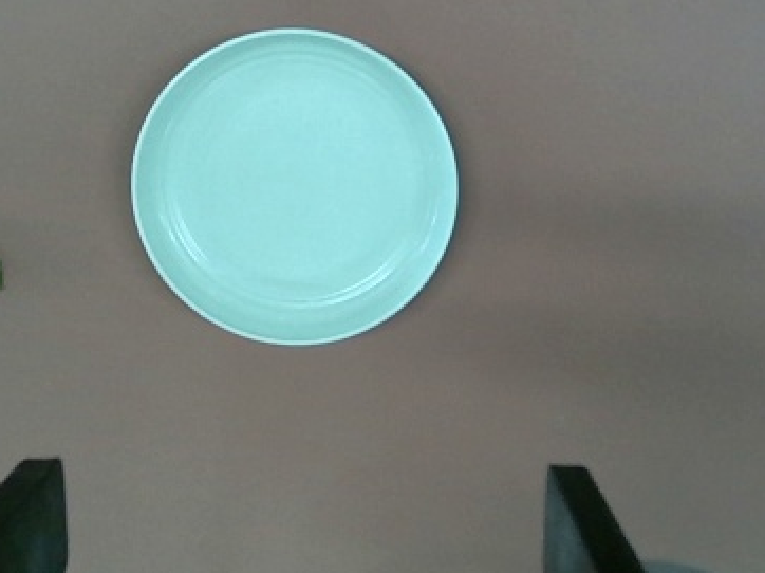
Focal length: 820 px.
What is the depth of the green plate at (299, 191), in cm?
50.2
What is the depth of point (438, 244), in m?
0.510
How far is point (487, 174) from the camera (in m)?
0.523
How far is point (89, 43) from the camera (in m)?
0.506
